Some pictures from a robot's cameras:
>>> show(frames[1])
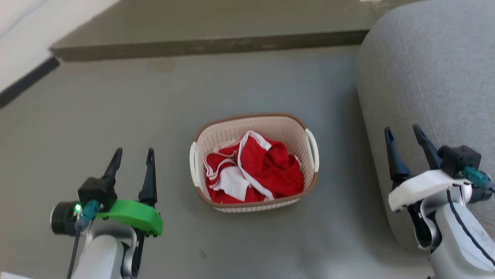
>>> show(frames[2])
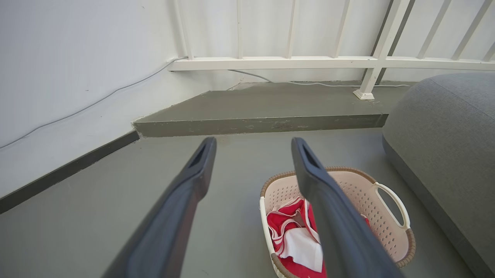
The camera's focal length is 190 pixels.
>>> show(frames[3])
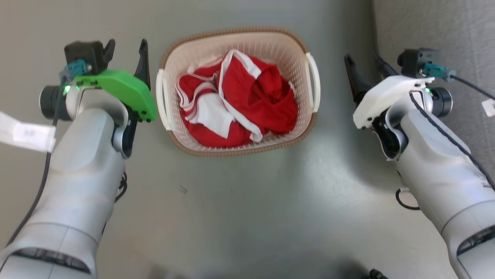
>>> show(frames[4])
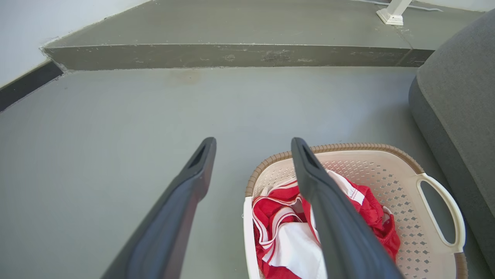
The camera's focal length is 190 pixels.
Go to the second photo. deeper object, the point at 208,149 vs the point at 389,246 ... point at 389,246
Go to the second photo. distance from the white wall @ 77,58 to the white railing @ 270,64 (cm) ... 62.7
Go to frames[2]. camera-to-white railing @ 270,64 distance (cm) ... 75.6
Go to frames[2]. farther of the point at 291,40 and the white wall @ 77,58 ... point at 291,40
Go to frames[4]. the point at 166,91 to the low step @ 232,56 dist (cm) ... 20.0
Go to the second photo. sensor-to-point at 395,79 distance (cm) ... 104.5
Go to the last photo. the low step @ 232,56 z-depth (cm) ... 52.1
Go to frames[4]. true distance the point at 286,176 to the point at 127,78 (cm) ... 48.3
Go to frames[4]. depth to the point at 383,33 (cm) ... 58.3
